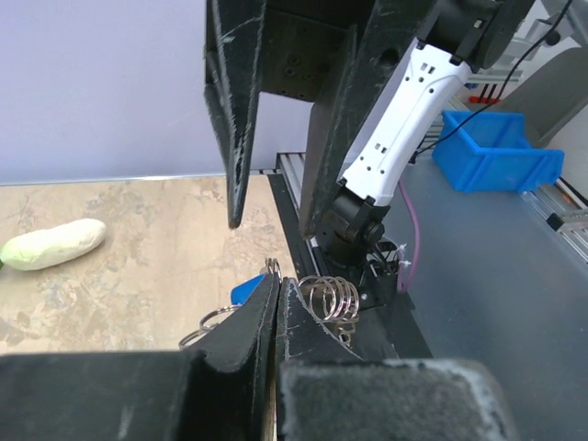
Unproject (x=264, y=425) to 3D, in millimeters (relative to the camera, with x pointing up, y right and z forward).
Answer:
(-41, -7, 72)

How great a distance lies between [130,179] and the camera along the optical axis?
2.198 feet

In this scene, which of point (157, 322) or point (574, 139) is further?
point (574, 139)

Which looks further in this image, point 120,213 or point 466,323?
point 120,213

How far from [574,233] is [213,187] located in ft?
2.39

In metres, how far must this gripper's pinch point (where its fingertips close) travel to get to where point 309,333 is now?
0.06

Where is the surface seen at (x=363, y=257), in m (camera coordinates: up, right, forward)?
(-0.054, 0.099, 0.561)

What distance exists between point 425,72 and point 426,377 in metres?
0.45

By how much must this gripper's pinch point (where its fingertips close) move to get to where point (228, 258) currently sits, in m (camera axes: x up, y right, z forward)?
(-0.032, -0.106, 0.422)

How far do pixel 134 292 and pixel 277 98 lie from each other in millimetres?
431

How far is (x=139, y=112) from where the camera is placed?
63.6 centimetres

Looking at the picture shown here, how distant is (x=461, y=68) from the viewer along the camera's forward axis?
1.305ft

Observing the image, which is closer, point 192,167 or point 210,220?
point 210,220

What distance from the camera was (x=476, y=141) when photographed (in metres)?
0.82

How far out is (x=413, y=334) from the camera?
510mm

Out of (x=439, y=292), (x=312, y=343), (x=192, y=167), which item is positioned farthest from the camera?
(x=192, y=167)

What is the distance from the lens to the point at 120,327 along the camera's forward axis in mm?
466

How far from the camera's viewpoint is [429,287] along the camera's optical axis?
57.6 centimetres

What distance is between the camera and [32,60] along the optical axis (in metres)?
0.54

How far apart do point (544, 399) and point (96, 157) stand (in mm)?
822

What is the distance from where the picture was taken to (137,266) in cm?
53.5

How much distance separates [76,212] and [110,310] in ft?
0.70

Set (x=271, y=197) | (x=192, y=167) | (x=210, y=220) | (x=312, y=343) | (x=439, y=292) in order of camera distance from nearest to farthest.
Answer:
1. (x=312, y=343)
2. (x=439, y=292)
3. (x=210, y=220)
4. (x=271, y=197)
5. (x=192, y=167)

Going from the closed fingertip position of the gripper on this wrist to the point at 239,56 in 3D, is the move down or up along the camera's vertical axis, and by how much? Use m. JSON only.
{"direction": "up", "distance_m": 0.084}

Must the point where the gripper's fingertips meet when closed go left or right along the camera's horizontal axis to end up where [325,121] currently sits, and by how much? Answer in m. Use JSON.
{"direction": "right", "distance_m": 0.019}

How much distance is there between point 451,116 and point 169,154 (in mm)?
594

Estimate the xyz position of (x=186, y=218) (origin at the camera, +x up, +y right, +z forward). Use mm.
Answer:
(9, -195, 619)
